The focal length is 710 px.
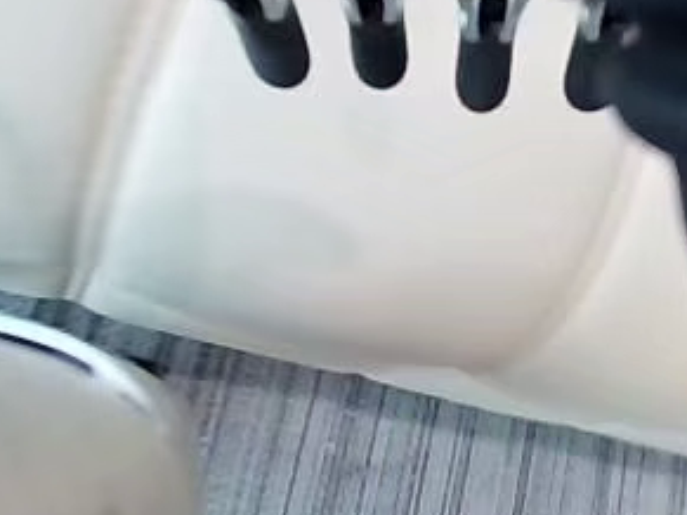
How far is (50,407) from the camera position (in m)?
0.12

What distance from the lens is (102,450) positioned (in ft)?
0.42

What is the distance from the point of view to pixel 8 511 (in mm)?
107

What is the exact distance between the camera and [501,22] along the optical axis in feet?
0.50

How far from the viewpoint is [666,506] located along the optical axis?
699 millimetres
